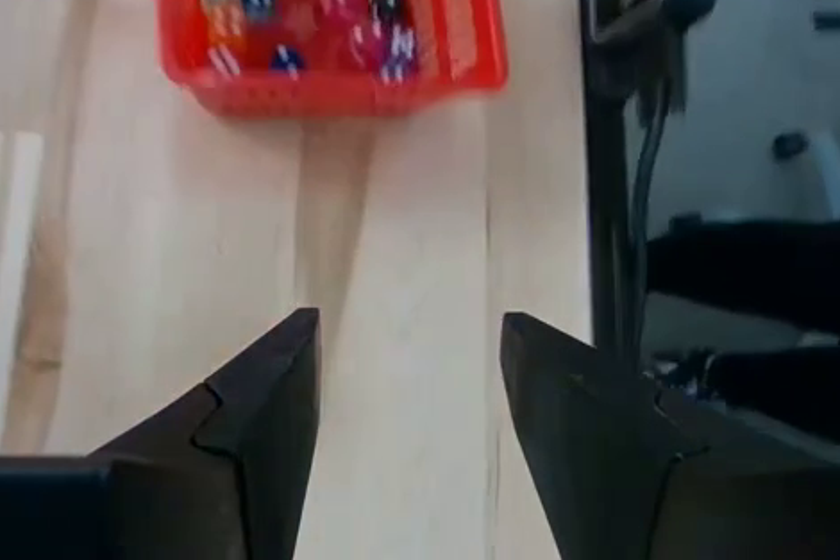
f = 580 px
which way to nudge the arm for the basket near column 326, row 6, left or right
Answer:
left
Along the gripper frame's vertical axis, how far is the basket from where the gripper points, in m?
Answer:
0.066 up
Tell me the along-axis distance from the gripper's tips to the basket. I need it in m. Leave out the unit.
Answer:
0.161
